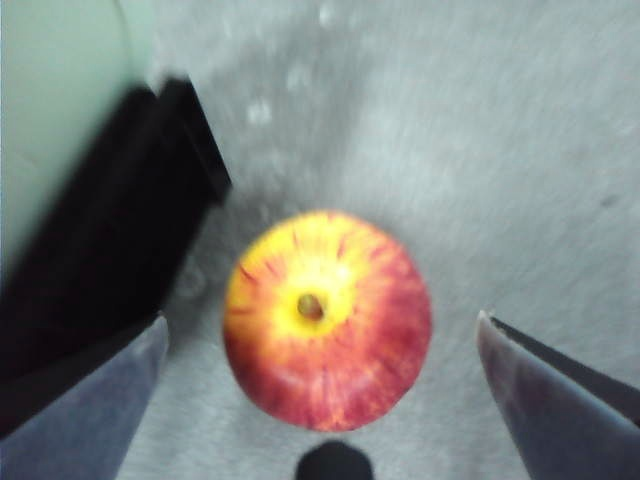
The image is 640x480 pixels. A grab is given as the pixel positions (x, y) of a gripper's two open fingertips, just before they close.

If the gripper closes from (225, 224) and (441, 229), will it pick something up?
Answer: No

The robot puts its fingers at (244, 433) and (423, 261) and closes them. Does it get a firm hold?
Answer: Yes

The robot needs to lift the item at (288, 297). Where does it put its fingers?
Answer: [[232, 406], [424, 276]]

